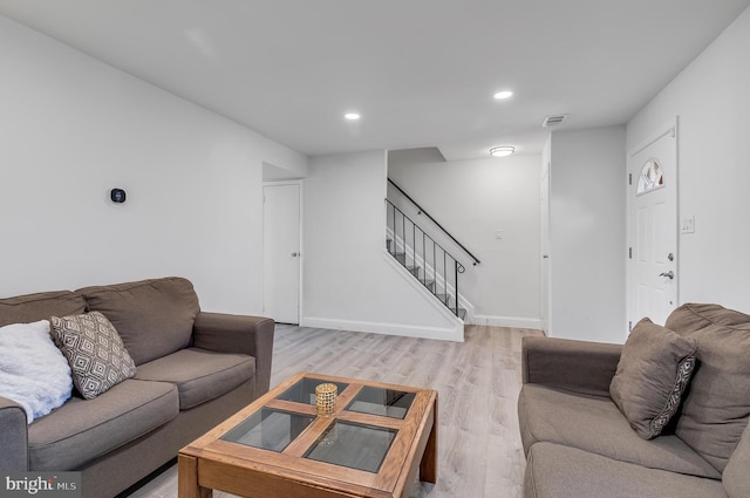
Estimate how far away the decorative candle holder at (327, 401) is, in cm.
154.7
